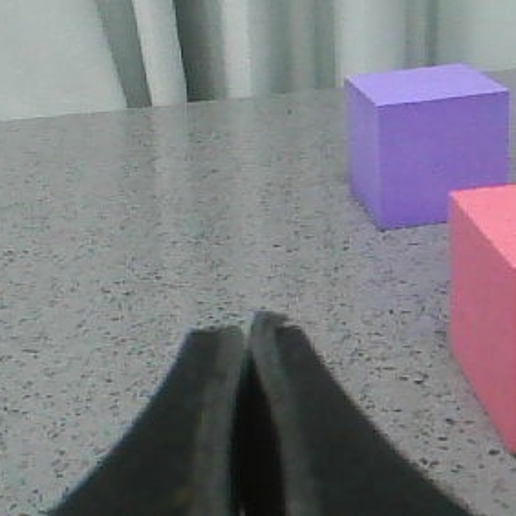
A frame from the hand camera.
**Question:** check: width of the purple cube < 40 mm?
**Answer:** No

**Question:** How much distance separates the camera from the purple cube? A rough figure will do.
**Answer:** The camera is 396 mm from the purple cube.

